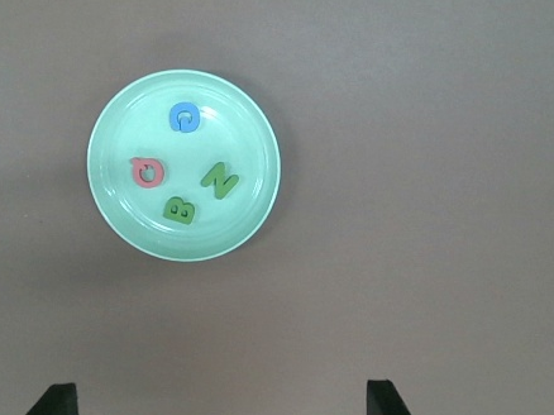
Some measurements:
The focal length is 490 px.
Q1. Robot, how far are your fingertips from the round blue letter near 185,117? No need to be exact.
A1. 15 inches

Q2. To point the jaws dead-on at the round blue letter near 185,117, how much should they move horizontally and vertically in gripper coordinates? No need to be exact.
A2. left by 2 inches, then up by 5 inches

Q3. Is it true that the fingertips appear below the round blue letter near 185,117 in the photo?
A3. yes

